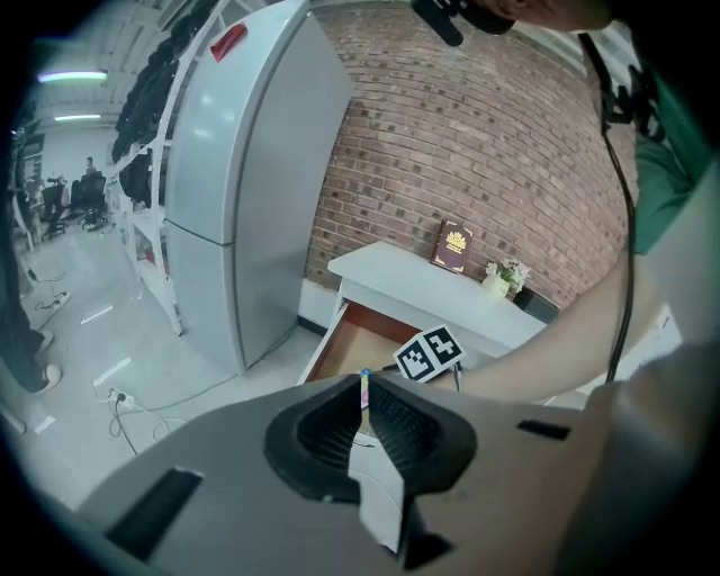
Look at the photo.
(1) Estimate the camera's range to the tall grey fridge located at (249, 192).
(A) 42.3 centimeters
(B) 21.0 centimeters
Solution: A
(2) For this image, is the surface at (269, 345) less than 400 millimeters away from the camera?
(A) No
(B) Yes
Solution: A
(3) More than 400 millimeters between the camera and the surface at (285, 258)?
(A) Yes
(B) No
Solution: A
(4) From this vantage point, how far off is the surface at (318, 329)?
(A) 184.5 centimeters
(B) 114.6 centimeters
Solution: B
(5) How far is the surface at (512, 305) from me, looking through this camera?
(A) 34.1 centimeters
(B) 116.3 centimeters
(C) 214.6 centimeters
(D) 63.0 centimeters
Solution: D
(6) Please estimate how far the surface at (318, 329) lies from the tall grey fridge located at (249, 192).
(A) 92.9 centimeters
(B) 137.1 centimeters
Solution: A
